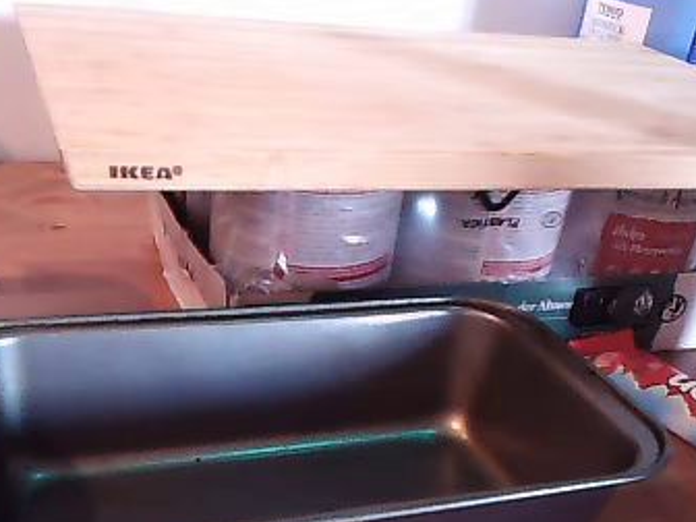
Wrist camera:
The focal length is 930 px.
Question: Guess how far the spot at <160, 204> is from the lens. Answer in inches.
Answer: 22.2 in

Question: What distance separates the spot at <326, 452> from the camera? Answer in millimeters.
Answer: 444 mm

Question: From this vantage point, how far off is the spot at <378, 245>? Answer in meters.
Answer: 0.471 m

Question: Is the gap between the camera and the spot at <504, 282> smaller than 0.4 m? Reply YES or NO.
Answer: NO

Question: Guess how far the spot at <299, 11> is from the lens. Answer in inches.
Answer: 30.8 in

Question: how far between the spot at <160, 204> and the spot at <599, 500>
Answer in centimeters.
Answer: 32.5 cm

